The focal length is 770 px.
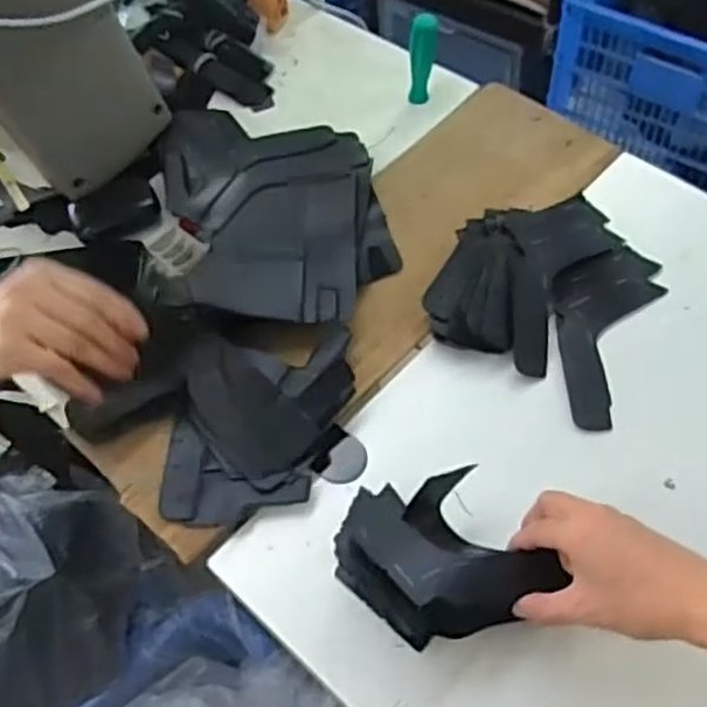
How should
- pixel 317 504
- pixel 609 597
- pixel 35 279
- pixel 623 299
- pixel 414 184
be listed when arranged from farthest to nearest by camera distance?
pixel 414 184 → pixel 623 299 → pixel 317 504 → pixel 35 279 → pixel 609 597

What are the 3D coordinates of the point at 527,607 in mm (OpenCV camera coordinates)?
(107, 156, 473)

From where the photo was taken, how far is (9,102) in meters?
0.641

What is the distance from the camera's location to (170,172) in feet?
2.468

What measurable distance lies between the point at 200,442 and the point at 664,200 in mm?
454

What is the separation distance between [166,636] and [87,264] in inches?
14.26

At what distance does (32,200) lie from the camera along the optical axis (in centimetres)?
78.8

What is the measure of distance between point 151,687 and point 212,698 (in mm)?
81

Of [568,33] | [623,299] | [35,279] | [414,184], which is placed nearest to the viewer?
[35,279]

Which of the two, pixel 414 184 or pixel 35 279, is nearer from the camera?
pixel 35 279

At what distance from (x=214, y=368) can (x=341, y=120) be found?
0.373 m

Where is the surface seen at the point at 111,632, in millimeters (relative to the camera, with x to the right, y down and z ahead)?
(-217, 251, 693)

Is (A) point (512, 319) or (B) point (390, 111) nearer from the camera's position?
(A) point (512, 319)

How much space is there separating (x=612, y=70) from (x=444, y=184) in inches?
30.89

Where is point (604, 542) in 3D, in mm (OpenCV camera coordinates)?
(142, 107, 435)

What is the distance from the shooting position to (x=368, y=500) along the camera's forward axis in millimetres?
528

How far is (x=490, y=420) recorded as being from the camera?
609 millimetres

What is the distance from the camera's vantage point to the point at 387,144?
2.629 feet

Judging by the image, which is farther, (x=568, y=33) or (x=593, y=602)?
(x=568, y=33)

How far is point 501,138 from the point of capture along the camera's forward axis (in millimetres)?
772

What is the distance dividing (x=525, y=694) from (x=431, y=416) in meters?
0.212

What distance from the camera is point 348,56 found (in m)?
0.899

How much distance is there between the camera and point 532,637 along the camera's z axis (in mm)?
526
